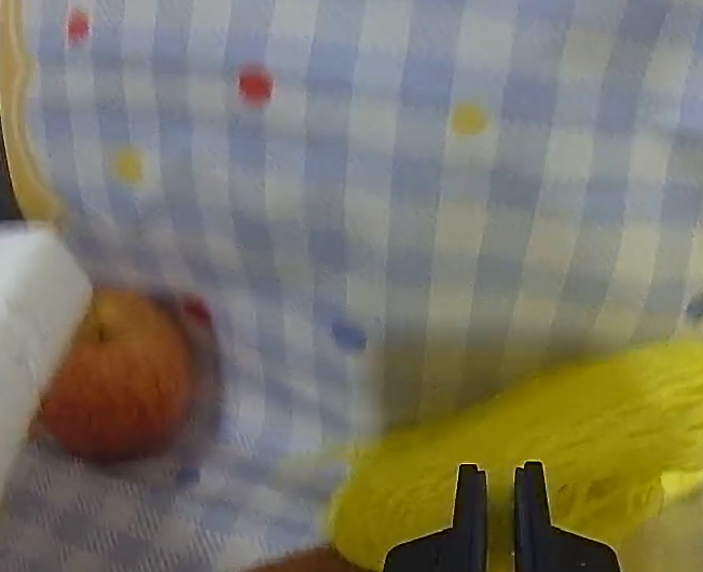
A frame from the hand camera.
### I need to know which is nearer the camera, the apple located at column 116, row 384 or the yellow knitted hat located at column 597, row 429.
yellow knitted hat

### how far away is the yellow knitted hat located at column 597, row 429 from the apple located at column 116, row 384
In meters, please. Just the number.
0.193

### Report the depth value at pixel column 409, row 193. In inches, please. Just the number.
8.3

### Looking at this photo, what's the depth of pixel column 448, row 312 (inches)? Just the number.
9.3

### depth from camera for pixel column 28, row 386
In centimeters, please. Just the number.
16.1

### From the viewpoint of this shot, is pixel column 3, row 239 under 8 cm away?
no

